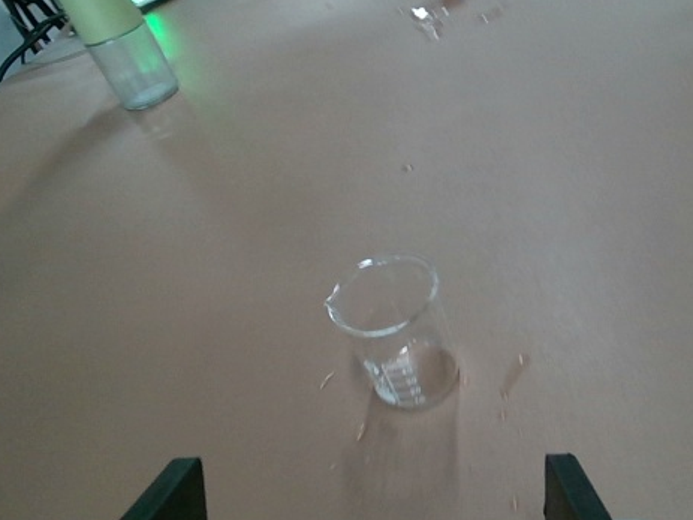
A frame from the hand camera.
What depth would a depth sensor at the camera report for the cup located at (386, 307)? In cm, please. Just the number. 33.2
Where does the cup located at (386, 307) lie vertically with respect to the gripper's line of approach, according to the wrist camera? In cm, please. up 0.8
